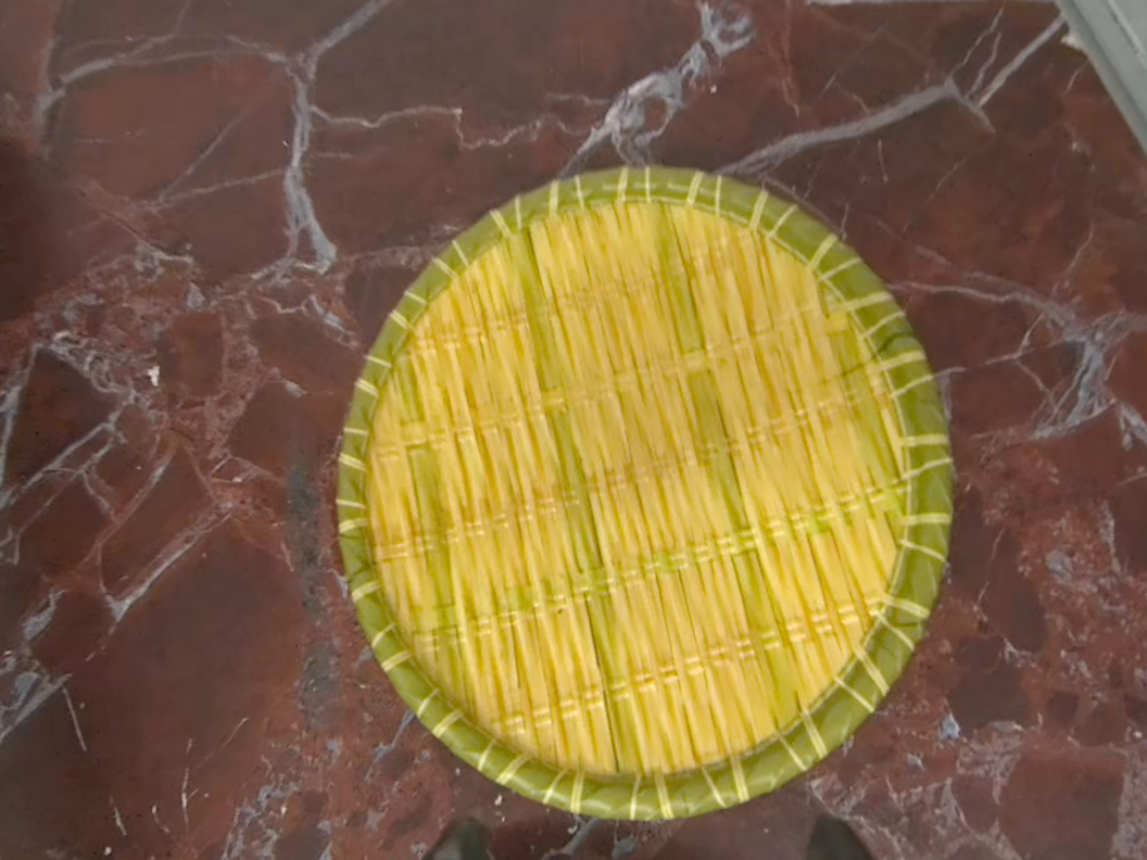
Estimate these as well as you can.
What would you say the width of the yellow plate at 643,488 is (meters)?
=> about 0.182 m
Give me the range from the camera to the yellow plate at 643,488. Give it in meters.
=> about 0.232 m
